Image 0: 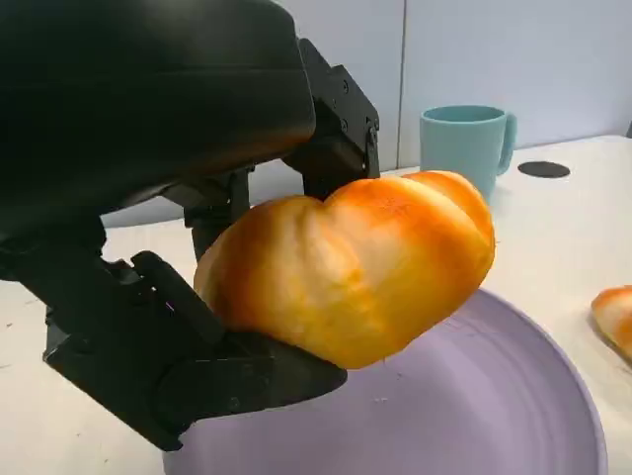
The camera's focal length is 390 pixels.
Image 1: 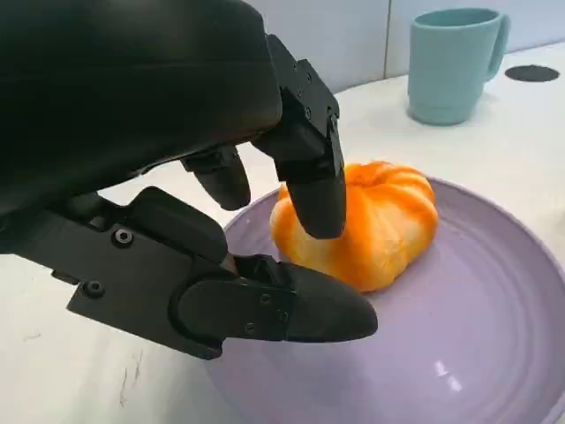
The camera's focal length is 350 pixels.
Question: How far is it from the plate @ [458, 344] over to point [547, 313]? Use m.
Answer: ~0.051 meters

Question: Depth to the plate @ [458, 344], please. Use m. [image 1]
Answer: ~0.191 meters

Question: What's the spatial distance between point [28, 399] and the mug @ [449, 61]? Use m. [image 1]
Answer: ~0.443 meters

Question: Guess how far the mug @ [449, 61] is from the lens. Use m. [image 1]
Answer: ~0.356 meters

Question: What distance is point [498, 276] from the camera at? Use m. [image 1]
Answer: ~0.220 meters

